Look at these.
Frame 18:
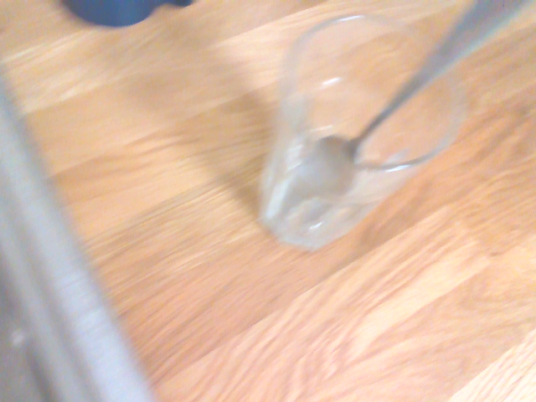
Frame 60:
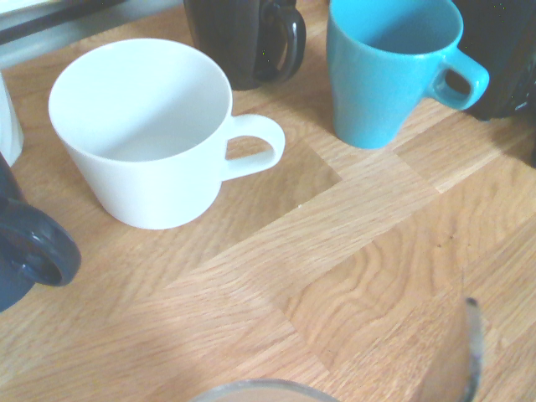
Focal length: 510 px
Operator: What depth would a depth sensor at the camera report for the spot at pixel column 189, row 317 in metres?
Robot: 0.299m
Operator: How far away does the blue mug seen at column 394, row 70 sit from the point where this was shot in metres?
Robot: 0.305m
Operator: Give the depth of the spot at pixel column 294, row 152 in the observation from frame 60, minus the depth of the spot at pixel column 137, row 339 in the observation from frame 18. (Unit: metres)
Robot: 0.080m
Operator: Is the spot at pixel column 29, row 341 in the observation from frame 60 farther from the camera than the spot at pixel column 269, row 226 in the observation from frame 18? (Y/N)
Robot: N
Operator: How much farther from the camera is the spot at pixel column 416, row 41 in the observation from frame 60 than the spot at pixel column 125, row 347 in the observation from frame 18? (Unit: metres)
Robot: 0.054m
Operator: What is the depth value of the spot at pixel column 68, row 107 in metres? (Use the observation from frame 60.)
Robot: 0.301m
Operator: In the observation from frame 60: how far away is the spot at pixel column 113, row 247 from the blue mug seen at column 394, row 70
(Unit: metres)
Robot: 0.204m
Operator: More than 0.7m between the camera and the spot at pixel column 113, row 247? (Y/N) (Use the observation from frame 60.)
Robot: N
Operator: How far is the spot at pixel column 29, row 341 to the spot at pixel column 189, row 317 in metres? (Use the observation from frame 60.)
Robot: 0.088m
